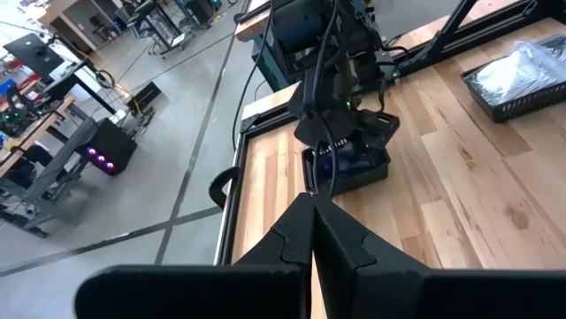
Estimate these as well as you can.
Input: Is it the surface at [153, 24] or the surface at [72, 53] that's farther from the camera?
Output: the surface at [153, 24]
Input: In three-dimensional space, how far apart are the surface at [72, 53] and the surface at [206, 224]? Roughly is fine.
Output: 12 feet
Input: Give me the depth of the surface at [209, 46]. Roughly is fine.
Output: 17 feet
